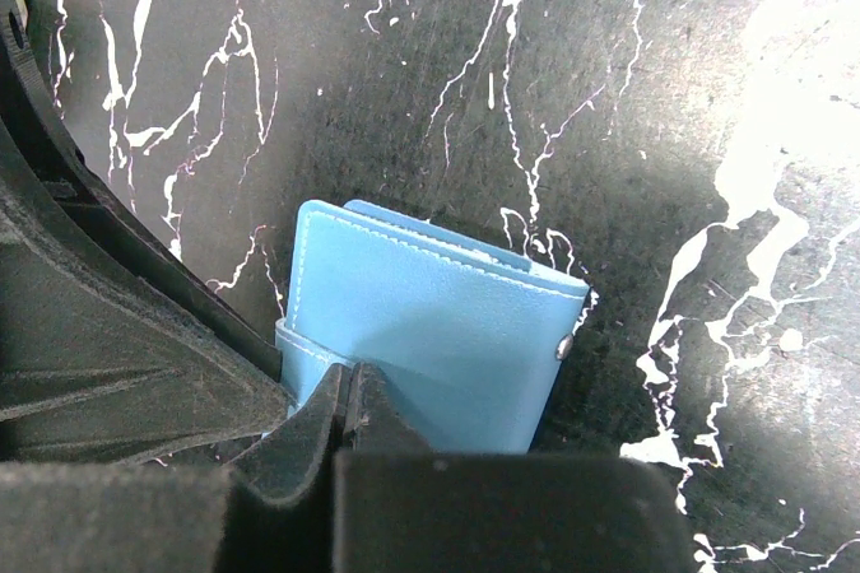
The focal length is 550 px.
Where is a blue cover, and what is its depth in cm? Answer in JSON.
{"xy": [418, 302], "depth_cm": 13.6}
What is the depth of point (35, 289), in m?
0.109
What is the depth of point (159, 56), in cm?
19.3
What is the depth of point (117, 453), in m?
0.133
